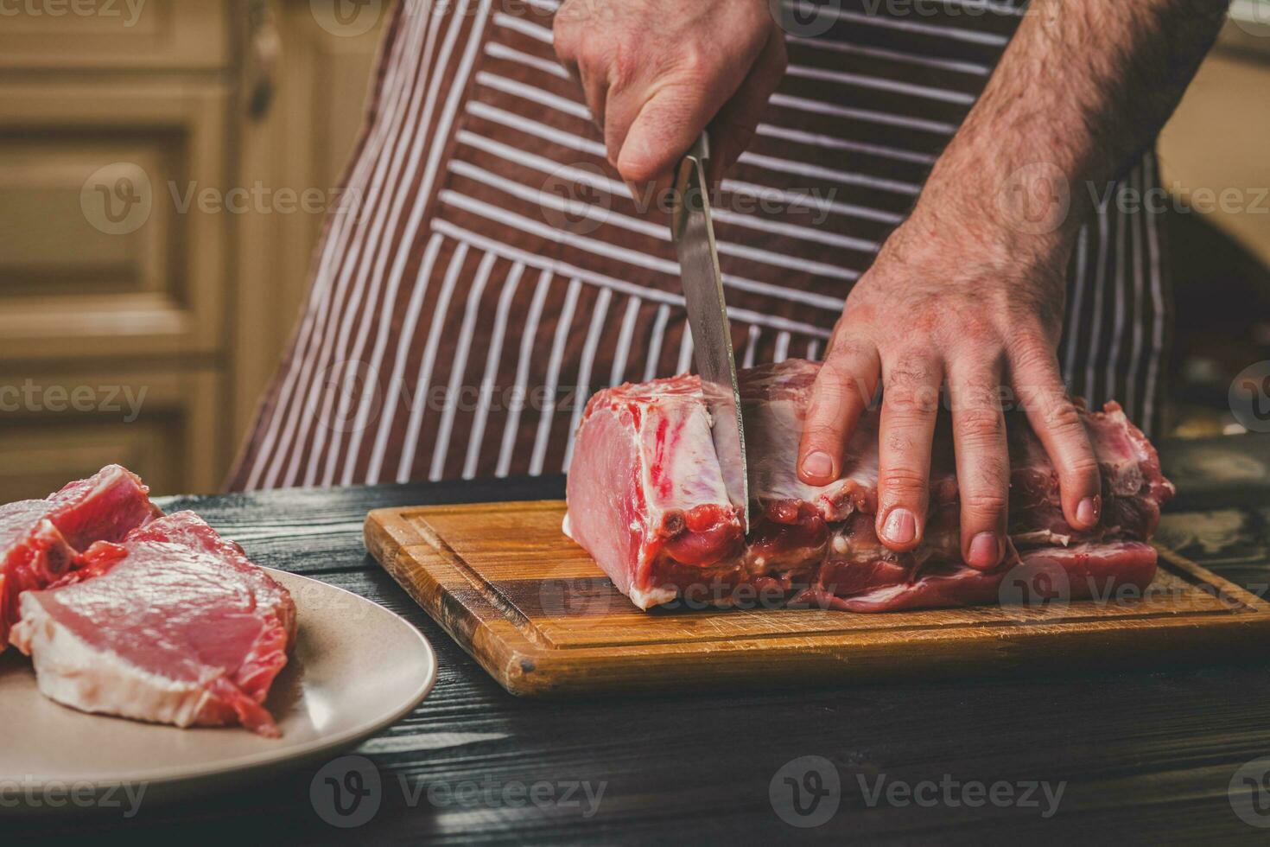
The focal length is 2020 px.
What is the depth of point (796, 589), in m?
1.055
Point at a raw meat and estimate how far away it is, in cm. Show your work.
Pixel: (834, 522)
Edges: (569, 492), (1153, 527)
Span in pixels = √((1153 - 569)² + (527 - 492)²) = 585 px
Actual span ≈ 30.8 cm
Distance = focal length · actual span / span in pixels = 2020 · 30.8 / 585 = 106.4 cm
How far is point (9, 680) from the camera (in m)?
0.859
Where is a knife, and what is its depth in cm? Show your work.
Pixel: (708, 319)
Edges: (686, 155), (743, 528)
Span in pixels = √((743 - 686)² + (528 - 155)²) = 377 px
Actual span ≈ 20.1 cm
Distance = focal length · actual span / span in pixels = 2020 · 20.1 / 377 = 107.7 cm
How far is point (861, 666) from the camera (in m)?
0.971
